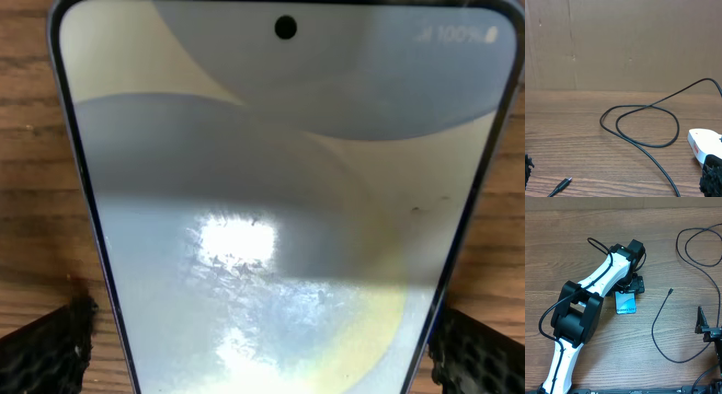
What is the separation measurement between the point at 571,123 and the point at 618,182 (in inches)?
8.29

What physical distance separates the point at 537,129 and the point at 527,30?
347 mm

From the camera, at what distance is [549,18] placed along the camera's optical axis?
1.801 feet

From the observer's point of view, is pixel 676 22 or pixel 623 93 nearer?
pixel 676 22

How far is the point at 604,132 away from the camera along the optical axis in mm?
421

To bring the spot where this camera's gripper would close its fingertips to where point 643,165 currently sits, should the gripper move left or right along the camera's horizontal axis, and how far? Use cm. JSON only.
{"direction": "right", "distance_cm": 4.0}

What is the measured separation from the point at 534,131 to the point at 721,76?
603 mm

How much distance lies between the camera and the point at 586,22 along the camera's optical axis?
0.552 m

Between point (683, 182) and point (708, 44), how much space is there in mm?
447

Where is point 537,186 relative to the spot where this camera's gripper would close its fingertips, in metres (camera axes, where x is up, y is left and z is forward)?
(-0.111, 0.137, 0.190)

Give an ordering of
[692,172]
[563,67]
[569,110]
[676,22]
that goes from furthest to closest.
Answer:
[563,67] → [676,22] → [569,110] → [692,172]

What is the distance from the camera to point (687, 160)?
1.138 feet

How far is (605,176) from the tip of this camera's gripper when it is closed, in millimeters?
238

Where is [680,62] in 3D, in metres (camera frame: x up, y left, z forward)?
(0.120, -0.188, 0.598)

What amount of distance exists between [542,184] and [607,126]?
0.645ft

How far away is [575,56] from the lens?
1.961 feet

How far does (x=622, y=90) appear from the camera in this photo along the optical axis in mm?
643

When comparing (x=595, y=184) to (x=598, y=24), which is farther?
(x=598, y=24)

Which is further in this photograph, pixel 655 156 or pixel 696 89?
pixel 696 89

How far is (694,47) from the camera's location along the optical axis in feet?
1.889

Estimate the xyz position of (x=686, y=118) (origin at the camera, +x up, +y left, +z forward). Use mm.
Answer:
(-53, -170, 488)

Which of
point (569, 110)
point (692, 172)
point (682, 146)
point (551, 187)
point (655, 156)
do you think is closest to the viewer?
point (551, 187)

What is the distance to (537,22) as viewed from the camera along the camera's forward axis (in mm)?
554

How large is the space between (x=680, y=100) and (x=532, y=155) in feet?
1.465

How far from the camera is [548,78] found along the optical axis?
2.077 feet

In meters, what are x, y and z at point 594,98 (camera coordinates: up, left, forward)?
(-0.001, 0.097, 0.583)

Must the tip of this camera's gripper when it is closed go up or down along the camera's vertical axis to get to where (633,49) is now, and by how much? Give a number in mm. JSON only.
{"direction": "up", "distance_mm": 195}
